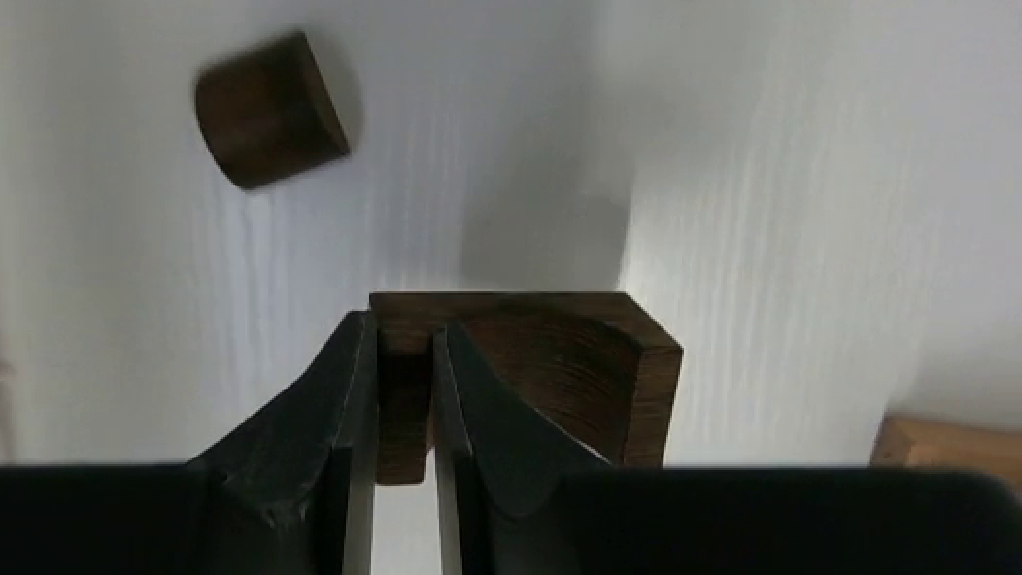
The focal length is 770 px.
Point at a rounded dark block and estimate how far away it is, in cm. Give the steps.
Pixel: (274, 109)
Edges: (240, 53), (292, 175)
Apparent size = √((292 − 240)² + (175 − 53)²) = 133 px
Actual size ≈ 3.3 cm
Depth = focal length × actual size ÷ apparent size = 770 × 3.3 ÷ 133 = 19.1 cm
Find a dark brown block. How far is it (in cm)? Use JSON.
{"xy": [537, 372], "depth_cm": 16.6}
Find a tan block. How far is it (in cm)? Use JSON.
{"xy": [945, 443], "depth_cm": 19.1}
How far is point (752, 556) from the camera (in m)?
0.032
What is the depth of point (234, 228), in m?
0.210
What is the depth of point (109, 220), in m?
0.214
